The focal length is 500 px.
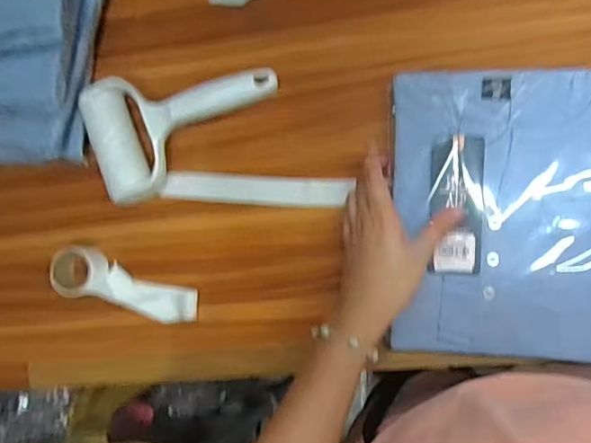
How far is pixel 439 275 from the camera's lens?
0.416m

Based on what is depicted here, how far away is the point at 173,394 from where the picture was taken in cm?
70.5

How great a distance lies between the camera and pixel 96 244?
21.85 inches

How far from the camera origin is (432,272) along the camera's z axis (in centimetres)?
41.8

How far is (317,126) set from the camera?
53.5cm

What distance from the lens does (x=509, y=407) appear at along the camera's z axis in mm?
322

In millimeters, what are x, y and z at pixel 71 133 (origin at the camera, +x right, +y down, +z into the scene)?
(-215, -87, 552)

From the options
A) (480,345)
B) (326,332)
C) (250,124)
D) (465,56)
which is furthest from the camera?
(250,124)

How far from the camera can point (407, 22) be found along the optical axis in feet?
1.656

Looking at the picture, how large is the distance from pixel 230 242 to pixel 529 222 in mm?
309

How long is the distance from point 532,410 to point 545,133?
22.7 centimetres

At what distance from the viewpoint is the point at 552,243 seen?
38.9cm

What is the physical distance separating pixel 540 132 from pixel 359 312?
0.217 metres

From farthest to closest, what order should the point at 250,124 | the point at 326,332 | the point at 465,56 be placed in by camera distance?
the point at 250,124 > the point at 465,56 > the point at 326,332

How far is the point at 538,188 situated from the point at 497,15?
7.64 inches

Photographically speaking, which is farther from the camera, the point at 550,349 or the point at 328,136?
the point at 328,136

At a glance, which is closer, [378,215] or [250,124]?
[378,215]

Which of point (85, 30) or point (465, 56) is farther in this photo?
point (85, 30)

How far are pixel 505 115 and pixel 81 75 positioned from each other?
40.9 cm

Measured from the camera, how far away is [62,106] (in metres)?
0.525

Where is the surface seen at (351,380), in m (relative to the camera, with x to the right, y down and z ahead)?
(0.042, 0.117, 0.366)

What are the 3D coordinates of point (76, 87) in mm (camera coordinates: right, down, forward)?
(-205, -129, 536)

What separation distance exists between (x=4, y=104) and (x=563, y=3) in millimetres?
540
